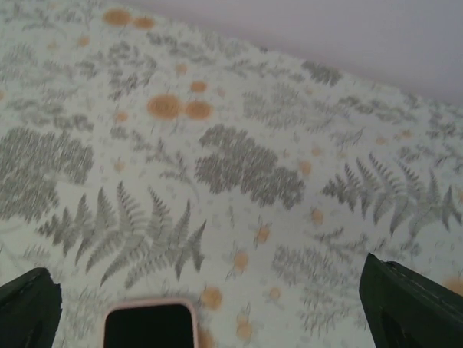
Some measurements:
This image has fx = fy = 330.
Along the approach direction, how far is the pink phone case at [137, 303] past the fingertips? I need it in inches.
The forward offset of the pink phone case at [137, 303] from the gripper's fingertips along the tool axis is 5.0 inches.
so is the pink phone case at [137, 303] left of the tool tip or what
Yes
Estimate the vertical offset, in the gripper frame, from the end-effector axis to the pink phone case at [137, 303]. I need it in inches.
The up/down move of the end effector in its own frame that lines it up with the pink phone case at [137, 303] is 5.9 inches down.
